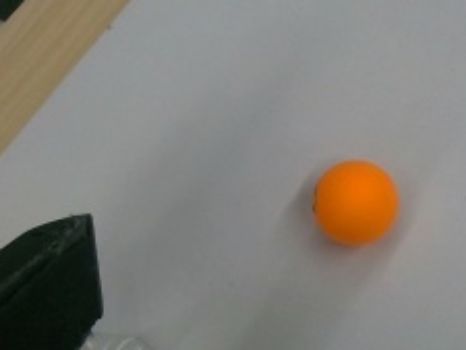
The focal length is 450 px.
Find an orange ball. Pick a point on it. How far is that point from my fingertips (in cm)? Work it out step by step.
Where the fingertips would meet: at (317, 230), depth ~ 11.4 cm
Orange ball: at (357, 195), depth ~ 20.1 cm
Ahead = object depth - fingertip depth = 20.1 - 11.4 = 8.7 cm
Right of the fingertips ~ 2.5 cm
Down from the fingertips ~ -1.0 cm
Straight-line distance = sqrt(ahead**2 + right**2 + down**2) = sqrt(8.7**2 + 2.5**2 + (-1.0)**2) = 9.1 cm
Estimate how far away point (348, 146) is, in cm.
25.0
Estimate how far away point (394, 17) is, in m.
0.273
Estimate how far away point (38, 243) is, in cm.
7.4
